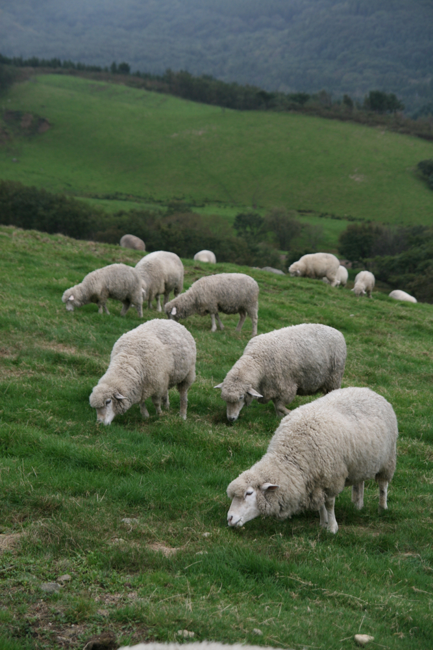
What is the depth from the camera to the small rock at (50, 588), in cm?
409.0
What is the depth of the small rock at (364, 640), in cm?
393.6
